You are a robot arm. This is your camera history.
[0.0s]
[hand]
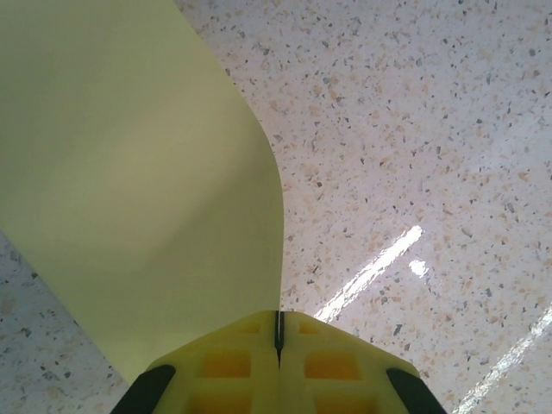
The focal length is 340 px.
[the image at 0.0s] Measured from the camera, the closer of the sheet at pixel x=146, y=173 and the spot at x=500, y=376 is the sheet at pixel x=146, y=173.
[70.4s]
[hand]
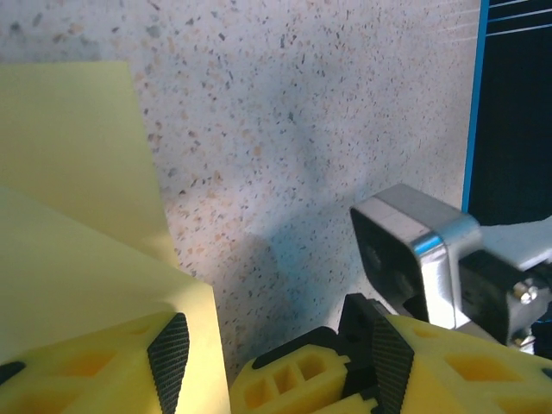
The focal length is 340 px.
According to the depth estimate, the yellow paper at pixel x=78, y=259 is 7.6 cm from the camera.
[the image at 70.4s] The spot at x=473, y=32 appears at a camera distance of 40.3 cm.
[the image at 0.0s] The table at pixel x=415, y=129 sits 15.0 cm from the camera.
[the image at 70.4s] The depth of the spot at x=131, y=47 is 9.7 cm.
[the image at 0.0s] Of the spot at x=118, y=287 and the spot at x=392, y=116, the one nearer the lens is the spot at x=118, y=287.
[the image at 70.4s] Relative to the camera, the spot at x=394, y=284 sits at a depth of 12.7 cm.
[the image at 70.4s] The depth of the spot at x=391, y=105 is 24.6 cm.
